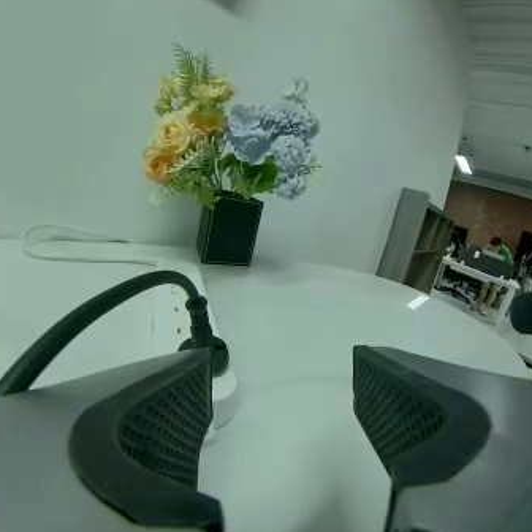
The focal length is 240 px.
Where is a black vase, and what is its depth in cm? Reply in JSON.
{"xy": [227, 236], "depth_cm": 40.1}
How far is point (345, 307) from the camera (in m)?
0.37
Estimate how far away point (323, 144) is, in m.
0.65
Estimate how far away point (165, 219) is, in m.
0.43
